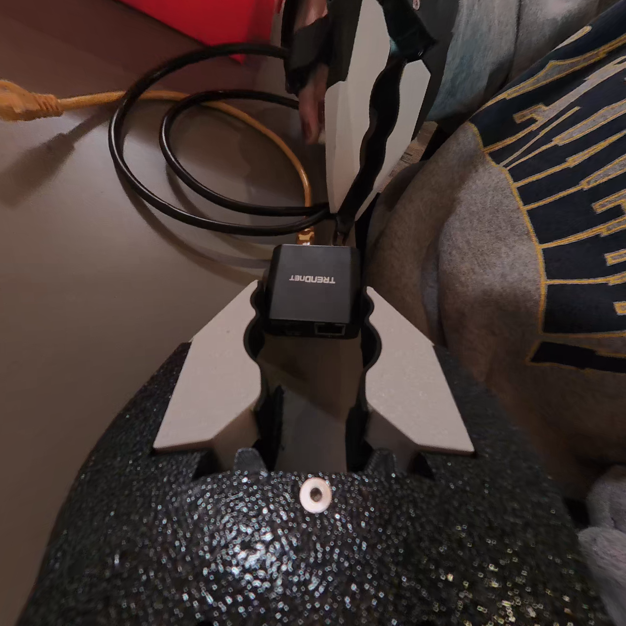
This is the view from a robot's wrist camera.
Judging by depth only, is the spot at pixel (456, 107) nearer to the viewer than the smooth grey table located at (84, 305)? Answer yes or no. No
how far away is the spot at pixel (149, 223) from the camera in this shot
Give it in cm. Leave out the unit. 15.4
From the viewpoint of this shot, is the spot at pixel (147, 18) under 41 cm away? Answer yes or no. Yes
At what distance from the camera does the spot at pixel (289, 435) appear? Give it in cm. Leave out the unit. 13.8
